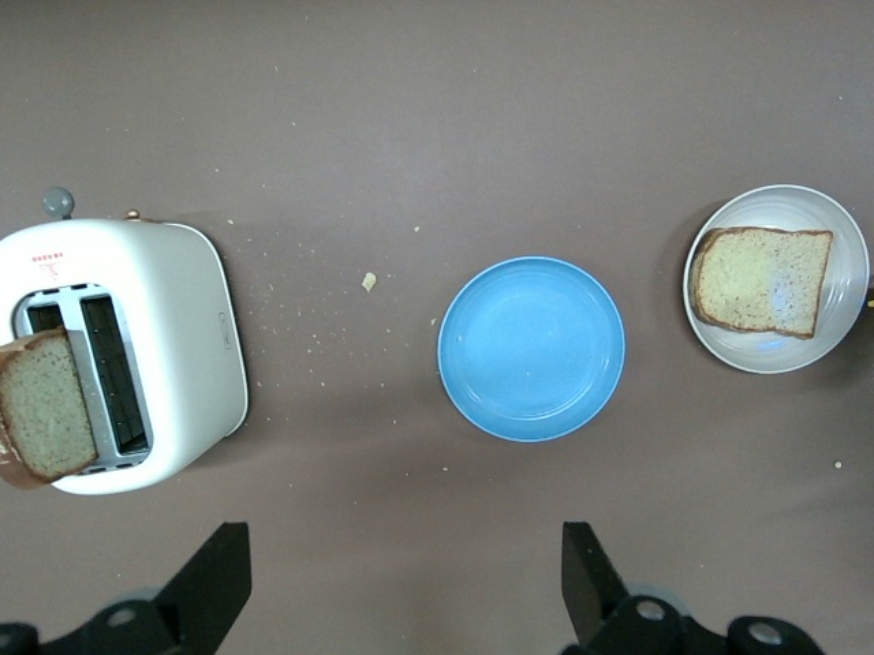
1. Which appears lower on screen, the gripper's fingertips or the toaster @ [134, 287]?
The gripper's fingertips are lower in the 2D image.
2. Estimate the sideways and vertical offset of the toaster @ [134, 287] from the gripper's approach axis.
The sideways and vertical offset from the gripper's axis to the toaster @ [134, 287] is 228 mm left and 76 mm up.
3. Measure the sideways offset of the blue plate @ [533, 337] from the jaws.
For the fingers to line up with the blue plate, the hand should shift 109 mm right.
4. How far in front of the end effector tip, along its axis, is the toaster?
In the gripper's forward direction, the gap from the tips to the toaster measures 251 mm.
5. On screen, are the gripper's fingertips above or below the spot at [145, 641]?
The gripper's fingertips appear above the spot at [145, 641] in the 2D image.
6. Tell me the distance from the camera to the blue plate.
The blue plate lies at roughly 577 mm from the camera.
